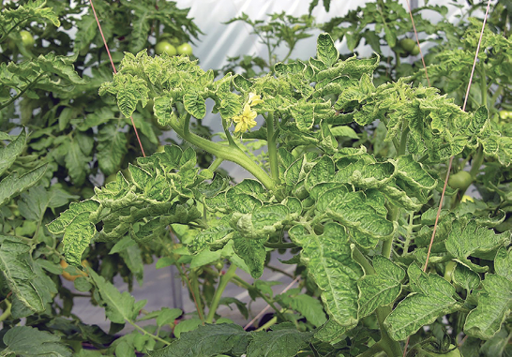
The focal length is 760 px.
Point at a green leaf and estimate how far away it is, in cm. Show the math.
Pixel: (331, 269)
Opposite edges: (302, 226), (353, 324)
Span in the image = sqrt((353 - 302)^2 + (324 - 226)^2) = 110 px
Real span ≈ 9.9 cm
Distance = focal length * real span / span in the image = 760 * 9.9 / 110 = 68.4 cm
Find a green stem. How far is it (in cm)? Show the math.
Pixel: (223, 153)
Opposite edges: (171, 122), (275, 184)
Span in the image = sqrt((275 - 171)^2 + (184 - 122)^2) = 121 px
Real span ≈ 13.3 cm
Distance = focal length * real span / span in the image = 760 * 13.3 / 121 = 83.5 cm
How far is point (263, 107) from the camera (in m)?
0.796
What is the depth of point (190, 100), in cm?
76.9
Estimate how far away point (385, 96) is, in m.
0.810
